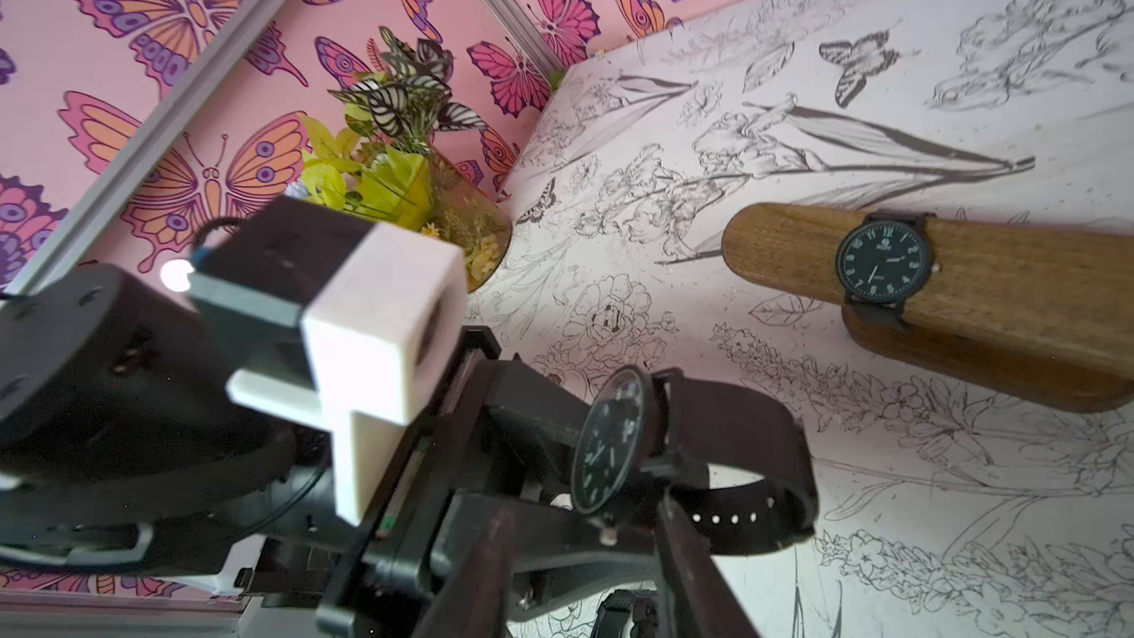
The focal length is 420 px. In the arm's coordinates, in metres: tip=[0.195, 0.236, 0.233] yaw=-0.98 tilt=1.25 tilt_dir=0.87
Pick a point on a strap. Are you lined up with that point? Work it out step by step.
Strap: at (707, 413)
Where the gripper would land if lowered straight down: (842, 609)
Offset right in the picture ≈ 0.027 m, ignoring height (the point only appears left of the landing spot because of the viewpoint)
Offset up in the picture ≈ 0.024 m
Picture right, in the arm's axes = (cos(yaw), sin(yaw)) = (cos(-0.98), sin(-0.98)) = (0.557, -0.830)
Picture up, in the arm's axes = (-sin(yaw), cos(yaw)) = (0.830, 0.557)
Move = offset right · picture right + offset up · picture up = 0.027 · (0.557, -0.830) + 0.024 · (0.830, 0.557) = (0.035, -0.009) m
Target = tip + move = (0.195, 0.236) + (0.035, -0.009) = (0.230, 0.227) m
Distance to move = √(0.035² + (-0.009)²) = 0.036 m
Lined up (within 0.02 m)? 0.036 ≥ 0.02, so no
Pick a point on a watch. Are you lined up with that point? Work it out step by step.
Watch: at (882, 259)
Where the gripper would land if lowered straight down: (842, 609)
Offset right in the picture ≈ 0.085 m
Offset up in the picture ≈ 0.125 m
Picture right, in the arm's axes = (cos(yaw), sin(yaw)) = (cos(-0.98), sin(-0.98)) = (0.557, -0.830)
Picture up, in the arm's axes = (-sin(yaw), cos(yaw)) = (0.830, 0.557)
Move = offset right · picture right + offset up · picture up = 0.085 · (0.557, -0.830) + 0.125 · (0.830, 0.557) = (0.151, -0.001) m
Target = tip + move = (0.195, 0.236) + (0.151, -0.001) = (0.346, 0.235) m
Distance to move = √(0.151² + (-0.001)²) = 0.151 m
Lined up (within 0.02 m)? 0.151 ≥ 0.02, so no
